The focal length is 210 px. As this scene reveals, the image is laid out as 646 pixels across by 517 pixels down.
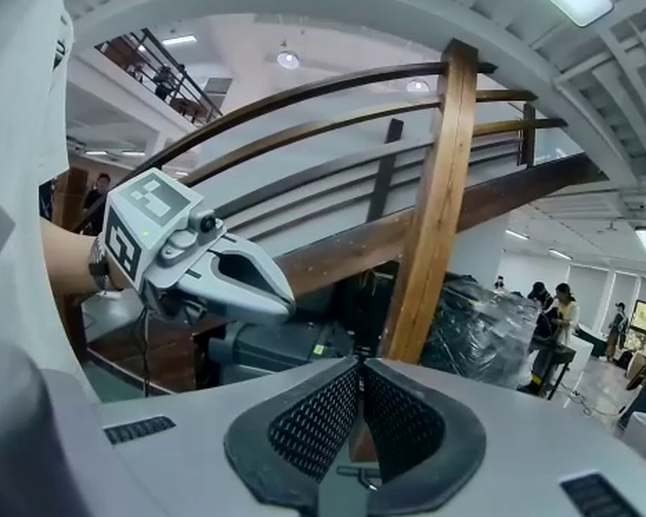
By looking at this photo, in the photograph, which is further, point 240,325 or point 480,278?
point 480,278

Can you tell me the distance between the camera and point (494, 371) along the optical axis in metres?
0.918

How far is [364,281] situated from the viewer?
1.334 m

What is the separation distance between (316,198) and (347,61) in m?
1.858

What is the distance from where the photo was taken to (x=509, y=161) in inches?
79.47

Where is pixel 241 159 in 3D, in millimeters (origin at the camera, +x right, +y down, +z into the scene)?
(-334, -388, 783)

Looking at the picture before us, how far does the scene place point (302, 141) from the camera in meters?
2.049

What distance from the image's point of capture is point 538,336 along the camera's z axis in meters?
1.722

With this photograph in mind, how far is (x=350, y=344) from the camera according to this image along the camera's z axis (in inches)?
42.35

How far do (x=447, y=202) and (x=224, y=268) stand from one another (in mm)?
813

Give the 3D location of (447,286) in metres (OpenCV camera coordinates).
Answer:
(0.838, 0.199, 1.250)

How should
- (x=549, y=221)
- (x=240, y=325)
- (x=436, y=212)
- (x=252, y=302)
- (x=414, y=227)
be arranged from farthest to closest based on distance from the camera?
(x=549, y=221) > (x=240, y=325) > (x=414, y=227) > (x=436, y=212) > (x=252, y=302)

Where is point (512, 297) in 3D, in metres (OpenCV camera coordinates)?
(1.135, 0.251, 0.940)

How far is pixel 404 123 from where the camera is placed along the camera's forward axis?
197.6 centimetres

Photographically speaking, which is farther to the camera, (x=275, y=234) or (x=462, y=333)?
(x=275, y=234)

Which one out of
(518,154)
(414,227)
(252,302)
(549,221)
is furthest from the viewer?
(549,221)

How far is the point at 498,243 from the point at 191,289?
3107 millimetres

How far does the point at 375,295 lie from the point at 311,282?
0.598 m

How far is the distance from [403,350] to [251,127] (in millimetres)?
2488

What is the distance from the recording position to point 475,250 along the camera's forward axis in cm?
214.3

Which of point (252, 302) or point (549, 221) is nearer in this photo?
point (252, 302)

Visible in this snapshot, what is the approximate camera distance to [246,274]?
0.230 metres

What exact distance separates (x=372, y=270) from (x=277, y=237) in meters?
1.232
